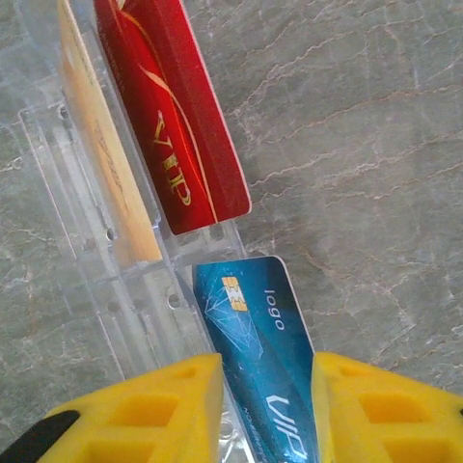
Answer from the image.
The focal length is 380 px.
Query: Which of the red card near (156, 63) or the blue credit card near (246, 299) sits with a smaller gap to the image's lower border?
Result: the blue credit card
Query: Would the red card near (156, 63) be right of centre in a horizontally flipped copy of this image?
Result: yes
